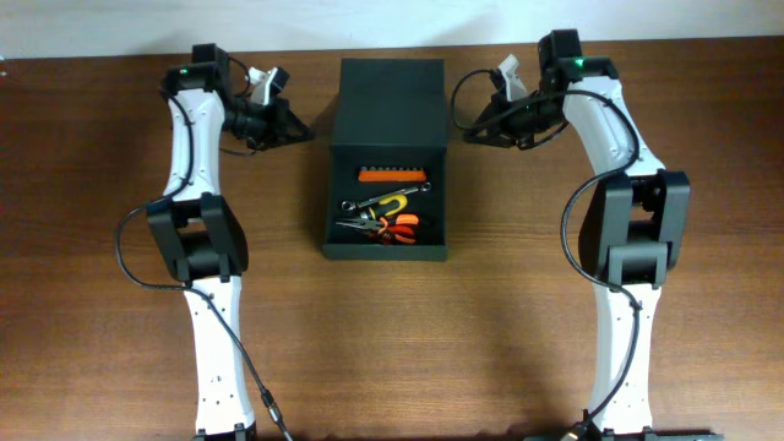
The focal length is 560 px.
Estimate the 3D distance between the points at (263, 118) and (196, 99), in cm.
15.5
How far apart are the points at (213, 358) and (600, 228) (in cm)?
48.8
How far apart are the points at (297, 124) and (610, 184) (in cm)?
56.0
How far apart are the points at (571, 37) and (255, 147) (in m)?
0.531
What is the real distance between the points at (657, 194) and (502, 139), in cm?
29.7
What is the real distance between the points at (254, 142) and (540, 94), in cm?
47.0
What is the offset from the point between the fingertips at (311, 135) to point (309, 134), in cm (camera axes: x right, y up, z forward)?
-0.3, 0.1, -0.9
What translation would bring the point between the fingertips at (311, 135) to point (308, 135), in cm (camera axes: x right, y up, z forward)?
-0.5, -0.2, -1.2
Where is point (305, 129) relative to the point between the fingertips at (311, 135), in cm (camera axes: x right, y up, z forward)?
-0.9, 0.8, -1.4
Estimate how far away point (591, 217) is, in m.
0.640
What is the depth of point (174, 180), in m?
0.697
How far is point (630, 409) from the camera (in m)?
0.669
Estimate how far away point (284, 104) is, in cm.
90.9
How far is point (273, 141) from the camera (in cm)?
93.0
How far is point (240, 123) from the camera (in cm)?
88.0
